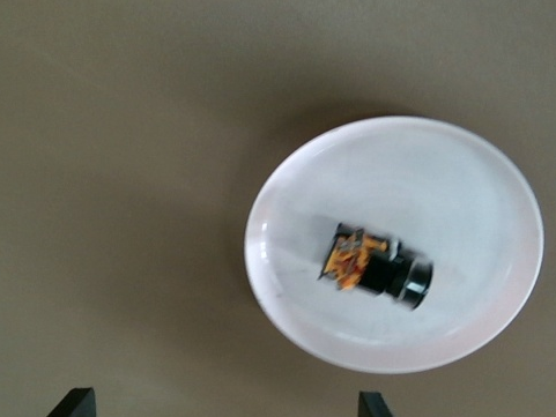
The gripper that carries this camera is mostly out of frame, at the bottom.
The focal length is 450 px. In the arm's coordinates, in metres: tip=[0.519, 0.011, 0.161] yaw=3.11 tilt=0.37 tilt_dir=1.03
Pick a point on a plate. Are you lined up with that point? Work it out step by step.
Plate: pixel (421, 180)
Spot straight below the gripper: (285, 229)
Gap right in the image ≈ 0.085 m
Gap up in the image ≈ 0.039 m
Image right, in the arm's axes = (cos(yaw), sin(yaw)) = (cos(3.11), sin(3.11)) = (-1.000, 0.032)
Image up, in the arm's axes = (-sin(yaw), cos(yaw)) = (-0.032, -1.000)
Move = gap right × image right + gap up × image up = 0.085 × (-1.000, 0.032) + 0.039 × (-0.032, -1.000) = (-0.086, -0.036) m
Target = tip + move = (0.519, 0.011) + (-0.086, -0.036) = (0.433, -0.025) m
Distance to move = √((-0.086)² + (-0.036)²) = 0.093 m
Lined up (within 0.02 m)? 0.093 ≥ 0.02, so no
